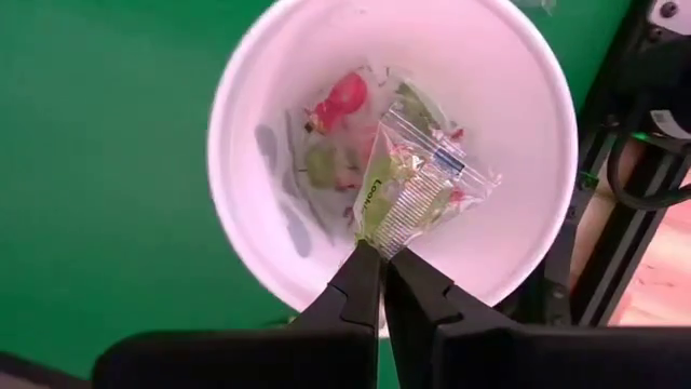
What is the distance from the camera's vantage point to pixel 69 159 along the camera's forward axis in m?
0.262

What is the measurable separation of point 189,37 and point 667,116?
1.001 feet

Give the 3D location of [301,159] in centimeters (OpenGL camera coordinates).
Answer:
(-3.5, 2.5, -24.3)

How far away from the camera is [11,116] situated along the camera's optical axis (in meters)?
0.258

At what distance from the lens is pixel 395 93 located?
0.229 metres

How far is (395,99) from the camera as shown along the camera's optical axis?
0.754 feet

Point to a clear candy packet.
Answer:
(416, 185)

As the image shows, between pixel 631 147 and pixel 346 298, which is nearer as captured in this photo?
pixel 346 298

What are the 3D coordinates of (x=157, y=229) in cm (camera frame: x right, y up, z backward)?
(-15.0, -2.7, -26.9)

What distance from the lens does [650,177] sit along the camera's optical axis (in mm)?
246

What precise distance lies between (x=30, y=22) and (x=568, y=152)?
35.1 centimetres

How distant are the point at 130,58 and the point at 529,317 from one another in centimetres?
32.8

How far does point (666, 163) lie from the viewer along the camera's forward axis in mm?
244

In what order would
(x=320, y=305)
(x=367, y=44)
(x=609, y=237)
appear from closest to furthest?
(x=320, y=305), (x=367, y=44), (x=609, y=237)

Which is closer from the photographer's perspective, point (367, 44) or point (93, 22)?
point (367, 44)

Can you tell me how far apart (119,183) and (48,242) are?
3.06 inches

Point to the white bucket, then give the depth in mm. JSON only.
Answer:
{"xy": [256, 205], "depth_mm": 176}

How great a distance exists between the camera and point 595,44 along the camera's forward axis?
0.242 m

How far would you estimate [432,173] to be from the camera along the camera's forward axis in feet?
0.351
